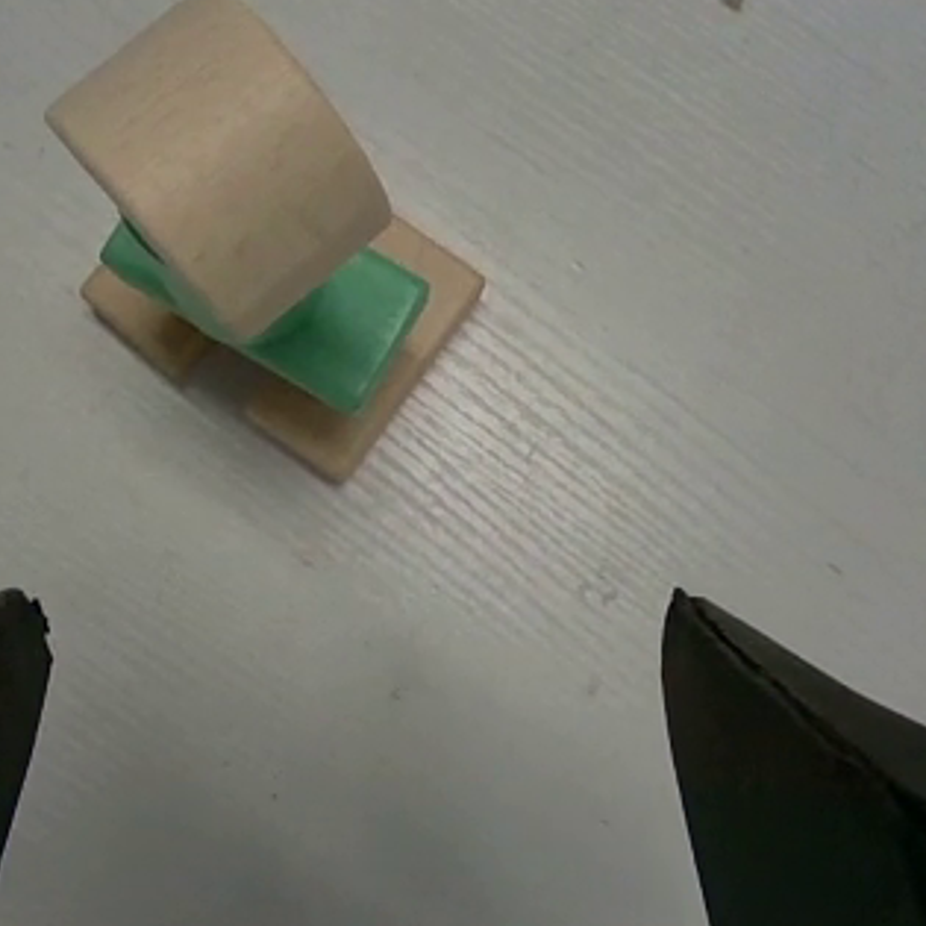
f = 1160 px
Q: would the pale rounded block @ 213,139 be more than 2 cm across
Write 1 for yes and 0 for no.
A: 1
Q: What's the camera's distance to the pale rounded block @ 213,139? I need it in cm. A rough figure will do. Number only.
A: 15
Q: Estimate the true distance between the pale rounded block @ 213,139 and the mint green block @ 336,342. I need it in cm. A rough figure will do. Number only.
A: 8
